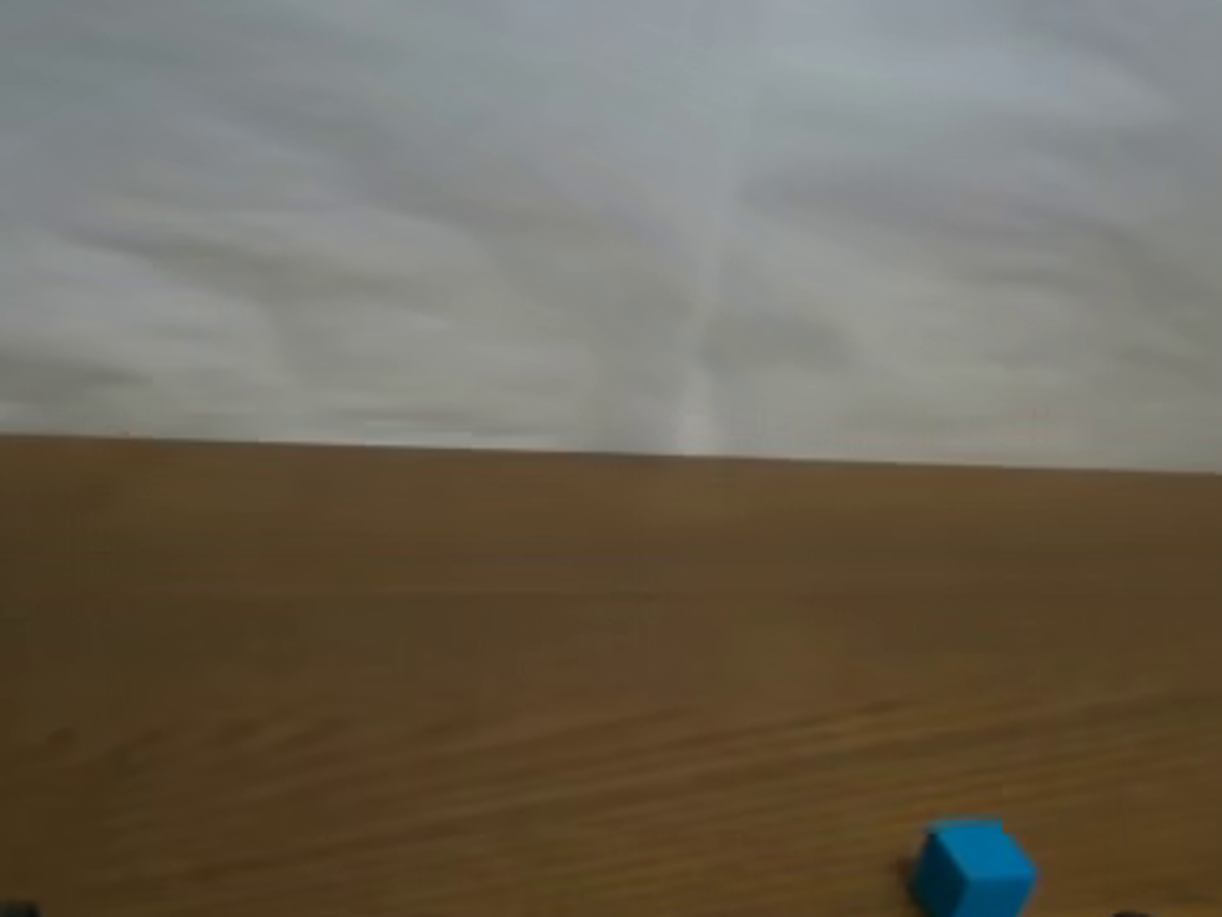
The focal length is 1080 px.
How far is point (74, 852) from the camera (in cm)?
33.4
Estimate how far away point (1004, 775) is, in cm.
43.4
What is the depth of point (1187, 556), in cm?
65.3
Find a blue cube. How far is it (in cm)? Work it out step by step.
Position in the image: (971, 882)
Edge pixels: (911, 880), (1034, 880)
Span in the image = 1034 − 911 = 123 px
Real span ≈ 3.8 cm
Distance = focal length × real span ÷ span in the image = 1080 × 3.8 ÷ 123 = 33.4 cm
